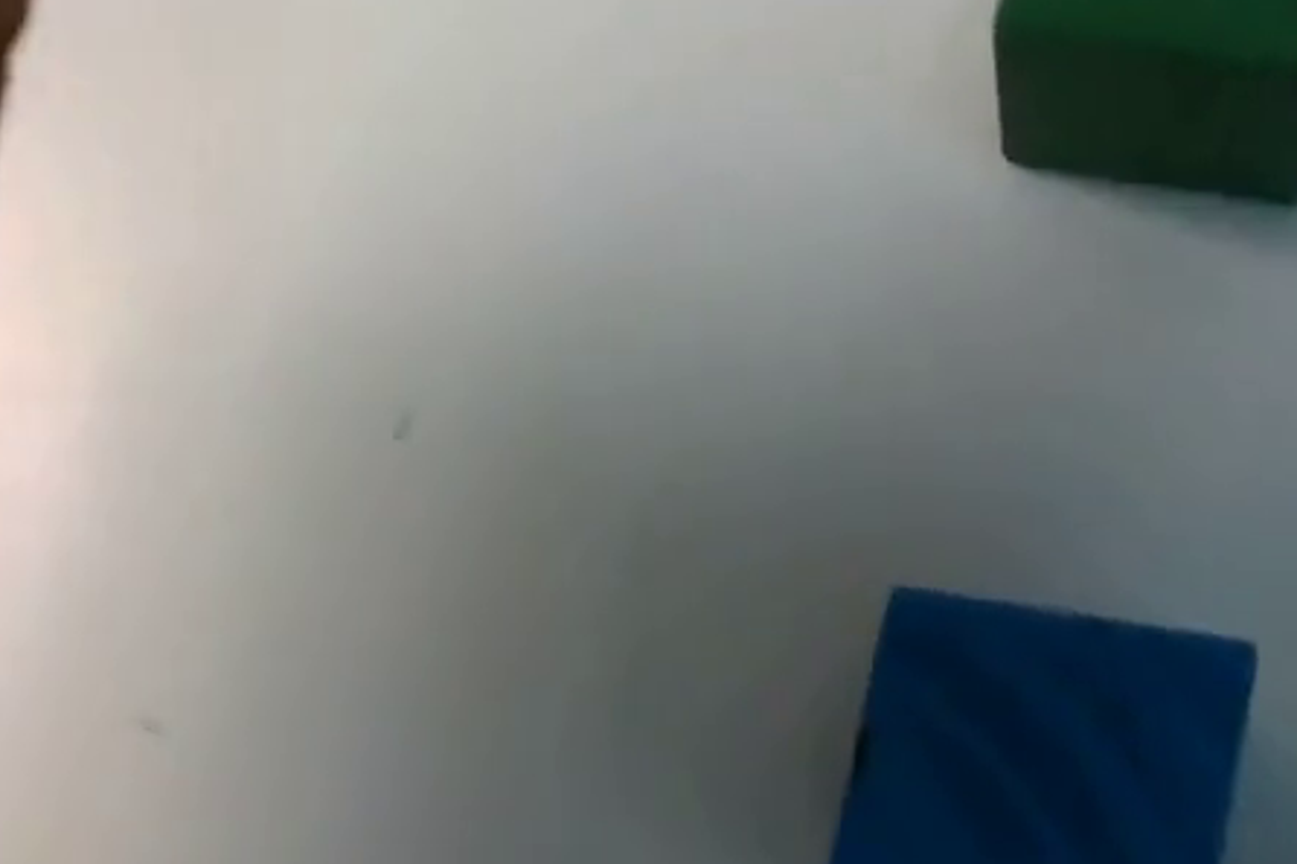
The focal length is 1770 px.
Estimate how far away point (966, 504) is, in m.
0.298
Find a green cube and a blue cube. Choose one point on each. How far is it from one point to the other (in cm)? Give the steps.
Green cube: at (1187, 50), depth ≈ 25.6 cm
Blue cube: at (1042, 792), depth ≈ 23.7 cm
Gap in the image plane ≈ 10.8 cm
Depth gap = 25.6 − 23.7 = 1.9 cm
Total distance = √(gap in the image plane² + depth gap²) = √(10.8² + 1.9²) = 11.0 cm
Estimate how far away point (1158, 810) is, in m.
0.232
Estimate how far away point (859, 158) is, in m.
0.316
